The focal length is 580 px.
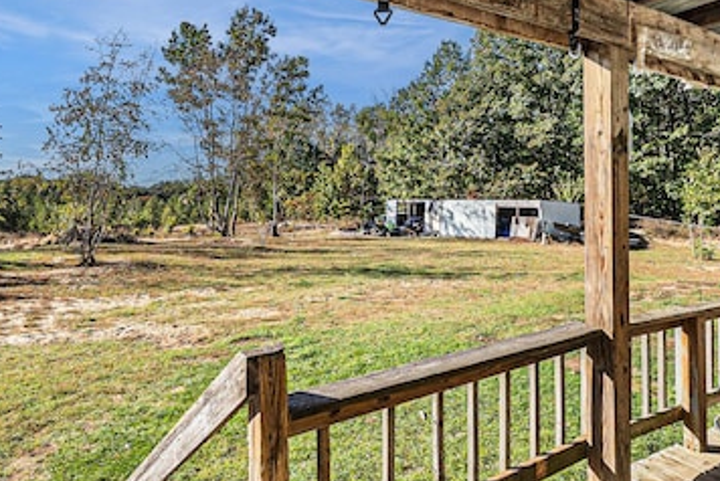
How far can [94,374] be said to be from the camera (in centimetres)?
558

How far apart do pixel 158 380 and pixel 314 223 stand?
19082 mm

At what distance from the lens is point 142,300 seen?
869cm

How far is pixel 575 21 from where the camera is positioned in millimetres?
2267

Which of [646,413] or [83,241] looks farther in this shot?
[83,241]

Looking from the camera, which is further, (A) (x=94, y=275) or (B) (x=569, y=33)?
(A) (x=94, y=275)

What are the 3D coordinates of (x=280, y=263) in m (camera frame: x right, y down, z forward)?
(-1.71, 0.48, 12.86)

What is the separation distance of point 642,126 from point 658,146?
1158mm

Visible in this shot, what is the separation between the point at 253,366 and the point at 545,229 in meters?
18.1

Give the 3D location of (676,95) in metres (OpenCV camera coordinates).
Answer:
(12.06, -5.51, 21.08)

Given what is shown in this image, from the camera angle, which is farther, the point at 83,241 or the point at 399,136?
the point at 399,136

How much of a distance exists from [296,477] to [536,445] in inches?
70.6

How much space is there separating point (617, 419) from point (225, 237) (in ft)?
57.0

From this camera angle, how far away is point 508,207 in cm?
1985

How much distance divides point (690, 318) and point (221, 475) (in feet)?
9.59

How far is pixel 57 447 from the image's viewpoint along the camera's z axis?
4.24 m

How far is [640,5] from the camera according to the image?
8.39ft

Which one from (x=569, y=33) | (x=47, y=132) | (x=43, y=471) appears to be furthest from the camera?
(x=47, y=132)

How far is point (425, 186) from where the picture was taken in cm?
2403

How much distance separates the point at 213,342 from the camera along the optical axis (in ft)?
21.4

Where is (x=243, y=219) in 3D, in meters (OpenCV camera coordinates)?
(-4.75, -0.93, 24.27)

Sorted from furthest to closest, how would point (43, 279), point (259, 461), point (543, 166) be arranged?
point (543, 166), point (43, 279), point (259, 461)

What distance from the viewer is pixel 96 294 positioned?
8.96 metres
